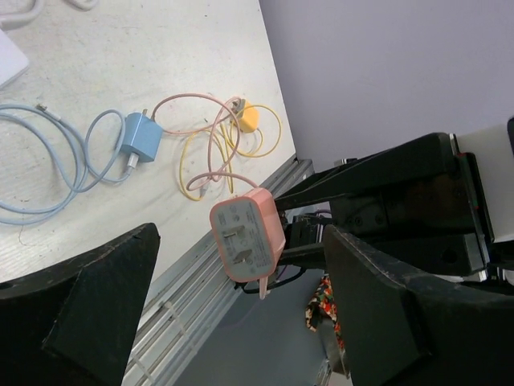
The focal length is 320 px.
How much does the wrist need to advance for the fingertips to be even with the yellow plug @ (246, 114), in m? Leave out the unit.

0.359

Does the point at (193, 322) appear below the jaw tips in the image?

yes

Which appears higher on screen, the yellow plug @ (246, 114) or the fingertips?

the yellow plug @ (246, 114)

